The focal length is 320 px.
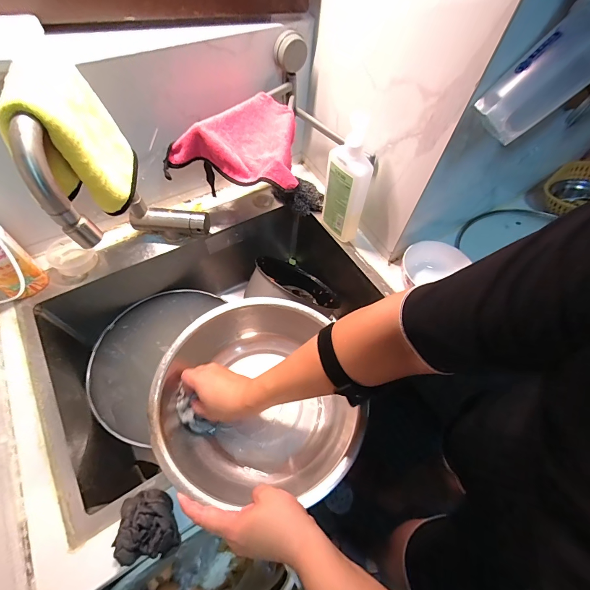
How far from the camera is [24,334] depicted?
20.61 inches

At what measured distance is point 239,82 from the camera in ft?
1.855

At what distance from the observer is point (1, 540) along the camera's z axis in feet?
1.221

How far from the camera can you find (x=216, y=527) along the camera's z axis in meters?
0.323

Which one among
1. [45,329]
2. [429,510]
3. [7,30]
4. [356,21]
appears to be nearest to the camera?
[7,30]

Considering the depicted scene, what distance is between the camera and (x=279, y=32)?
0.541 metres

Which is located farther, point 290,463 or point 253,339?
point 253,339

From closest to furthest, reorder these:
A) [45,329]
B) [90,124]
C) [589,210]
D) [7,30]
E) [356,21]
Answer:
1. [589,210]
2. [90,124]
3. [7,30]
4. [45,329]
5. [356,21]

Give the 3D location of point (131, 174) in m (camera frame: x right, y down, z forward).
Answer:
(-0.222, -0.163, 0.432)

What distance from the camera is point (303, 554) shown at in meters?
0.295

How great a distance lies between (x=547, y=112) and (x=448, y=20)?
0.470 metres

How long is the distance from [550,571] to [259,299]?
419mm

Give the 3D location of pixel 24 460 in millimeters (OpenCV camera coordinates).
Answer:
(-366, 223, 432)

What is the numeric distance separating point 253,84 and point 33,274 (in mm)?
507

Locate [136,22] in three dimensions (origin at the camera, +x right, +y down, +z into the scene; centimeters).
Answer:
(-23.5, -40.3, 47.2)

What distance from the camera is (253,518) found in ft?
1.039

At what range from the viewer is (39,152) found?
0.290m

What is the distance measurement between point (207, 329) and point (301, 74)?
0.501 m

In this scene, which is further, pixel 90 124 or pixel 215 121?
pixel 215 121

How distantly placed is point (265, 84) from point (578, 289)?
0.606 m

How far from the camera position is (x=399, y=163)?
1.700 ft

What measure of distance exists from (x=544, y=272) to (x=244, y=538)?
1.143 ft

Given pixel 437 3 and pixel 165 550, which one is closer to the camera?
pixel 165 550
